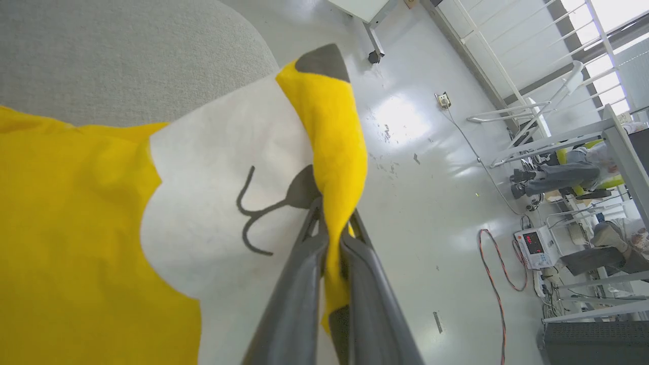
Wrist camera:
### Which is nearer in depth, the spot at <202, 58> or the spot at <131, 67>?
spot at <131, 67>

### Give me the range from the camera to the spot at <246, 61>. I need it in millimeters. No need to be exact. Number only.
291

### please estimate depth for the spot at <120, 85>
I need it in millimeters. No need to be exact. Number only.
182

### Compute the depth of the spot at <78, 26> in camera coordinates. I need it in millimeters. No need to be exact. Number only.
177

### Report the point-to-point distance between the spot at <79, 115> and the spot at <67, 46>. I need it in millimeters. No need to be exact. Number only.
59

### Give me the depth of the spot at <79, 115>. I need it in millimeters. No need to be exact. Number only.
158

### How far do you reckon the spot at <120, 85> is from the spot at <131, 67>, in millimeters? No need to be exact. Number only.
21

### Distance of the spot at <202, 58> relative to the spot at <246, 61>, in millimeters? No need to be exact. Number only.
59

